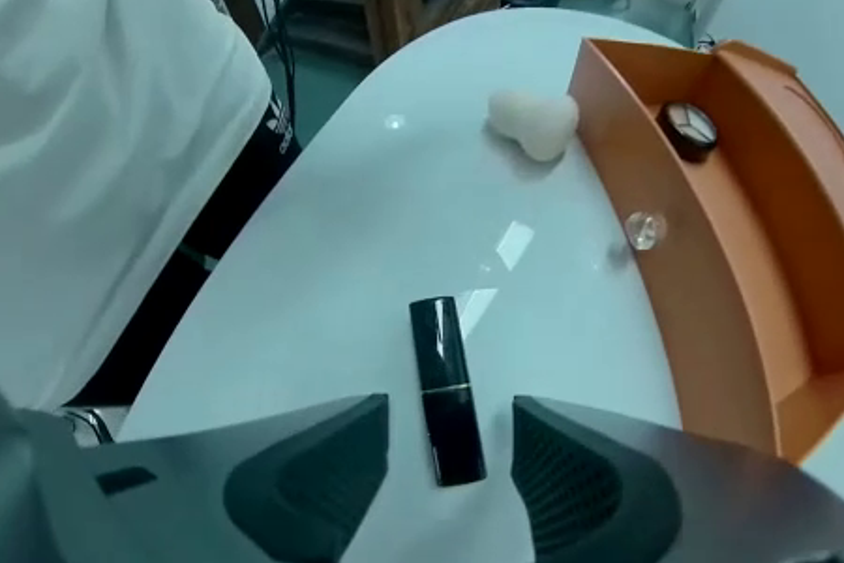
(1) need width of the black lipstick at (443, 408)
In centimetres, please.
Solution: approx. 1.9 cm
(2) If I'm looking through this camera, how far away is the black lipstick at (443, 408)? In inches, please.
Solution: approx. 4.3 in
